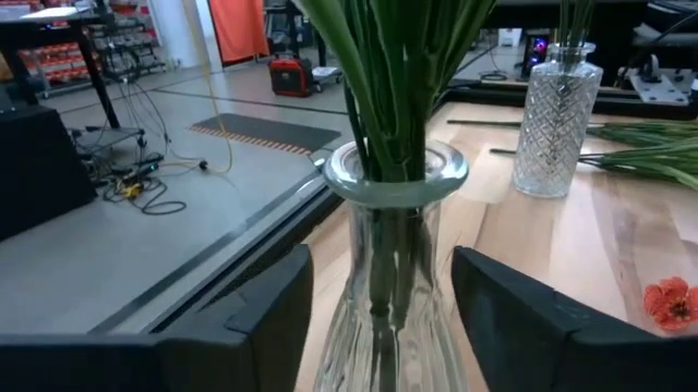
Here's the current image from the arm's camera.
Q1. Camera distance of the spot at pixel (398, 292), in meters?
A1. About 0.097 meters

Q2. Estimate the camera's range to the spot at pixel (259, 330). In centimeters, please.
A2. About 6.2 centimeters

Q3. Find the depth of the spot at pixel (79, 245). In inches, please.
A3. About 69.9 inches

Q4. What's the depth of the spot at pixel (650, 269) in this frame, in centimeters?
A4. About 24.7 centimeters

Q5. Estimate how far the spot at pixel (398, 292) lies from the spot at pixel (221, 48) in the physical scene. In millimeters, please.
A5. About 5764 millimeters

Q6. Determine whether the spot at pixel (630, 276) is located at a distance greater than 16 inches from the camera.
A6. No

